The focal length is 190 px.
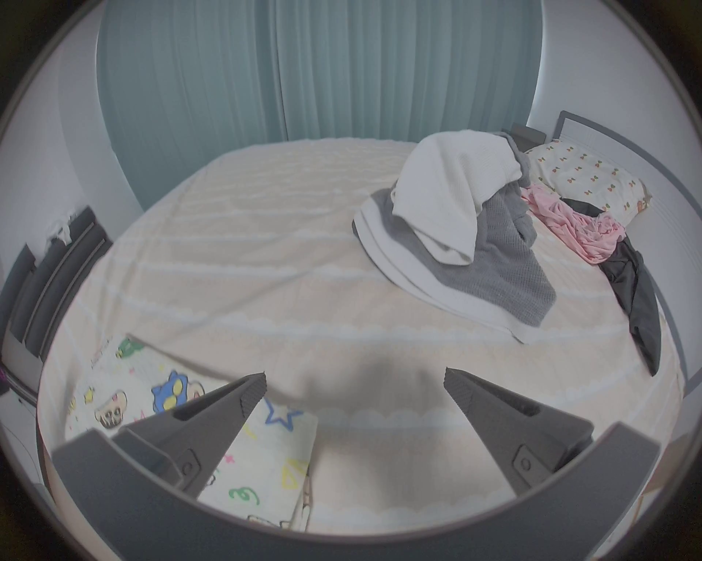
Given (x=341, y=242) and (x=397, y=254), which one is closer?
(x=397, y=254)

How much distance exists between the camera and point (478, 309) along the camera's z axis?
0.179m

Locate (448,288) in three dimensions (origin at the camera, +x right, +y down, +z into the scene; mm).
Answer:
(110, 9, 196)

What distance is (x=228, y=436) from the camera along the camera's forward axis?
52 millimetres

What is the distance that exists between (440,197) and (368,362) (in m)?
0.196

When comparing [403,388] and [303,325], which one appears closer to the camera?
[403,388]

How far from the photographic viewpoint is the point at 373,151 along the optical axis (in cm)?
62.7

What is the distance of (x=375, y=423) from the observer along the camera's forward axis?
0.414ft

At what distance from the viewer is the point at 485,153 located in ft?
0.584

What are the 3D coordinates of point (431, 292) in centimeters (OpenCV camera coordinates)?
(9.0, 1.2, 19.9)

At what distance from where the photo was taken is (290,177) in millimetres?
452

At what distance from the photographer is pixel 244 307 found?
0.195m

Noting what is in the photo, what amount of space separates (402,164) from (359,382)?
0.601m

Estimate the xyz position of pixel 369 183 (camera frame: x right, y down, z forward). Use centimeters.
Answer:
(4.5, -22.5, 40.7)

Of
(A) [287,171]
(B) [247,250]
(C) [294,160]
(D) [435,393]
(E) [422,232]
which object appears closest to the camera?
(D) [435,393]

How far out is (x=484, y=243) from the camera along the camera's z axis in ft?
0.639

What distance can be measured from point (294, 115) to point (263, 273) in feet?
3.995

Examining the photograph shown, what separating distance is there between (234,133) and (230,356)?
1451 mm

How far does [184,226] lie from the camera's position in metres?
0.327

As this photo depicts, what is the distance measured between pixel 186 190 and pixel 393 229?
72.8 centimetres

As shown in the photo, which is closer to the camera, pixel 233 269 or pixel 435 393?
pixel 435 393

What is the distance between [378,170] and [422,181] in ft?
1.071

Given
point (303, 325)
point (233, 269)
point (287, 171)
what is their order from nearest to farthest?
point (303, 325) < point (233, 269) < point (287, 171)
